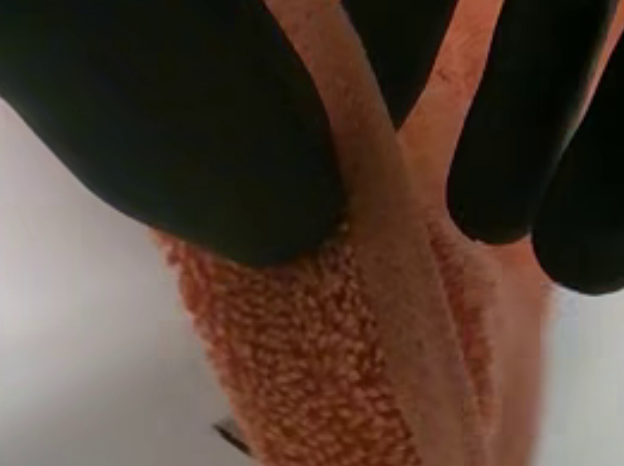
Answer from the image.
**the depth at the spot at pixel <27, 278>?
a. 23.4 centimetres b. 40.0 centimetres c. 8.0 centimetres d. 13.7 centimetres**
a

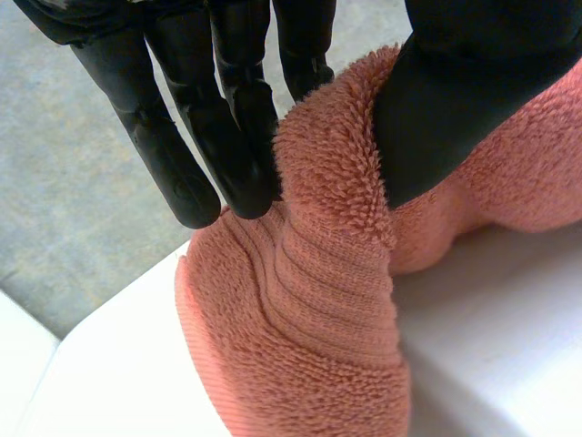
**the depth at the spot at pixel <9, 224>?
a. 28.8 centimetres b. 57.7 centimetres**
b

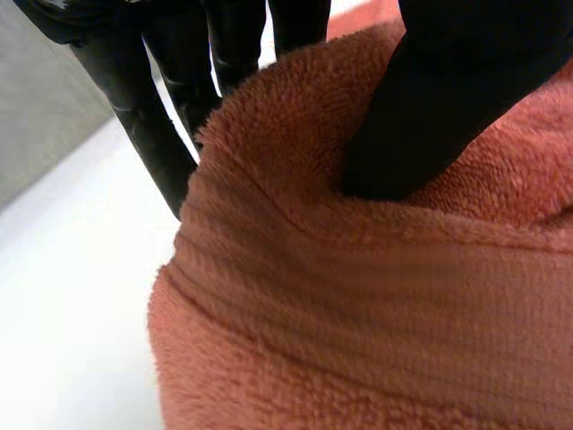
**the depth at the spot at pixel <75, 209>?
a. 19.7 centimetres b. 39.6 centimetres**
b

